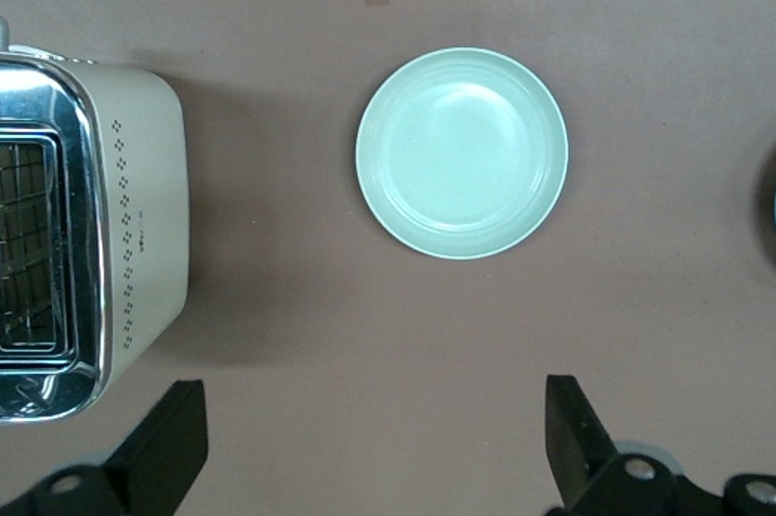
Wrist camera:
To set a sponge in the opposite half of the image from the toaster, should the robot put it in the right or left half?
Right.
Is the toaster closer to the left or right edge of the photo?
Left.
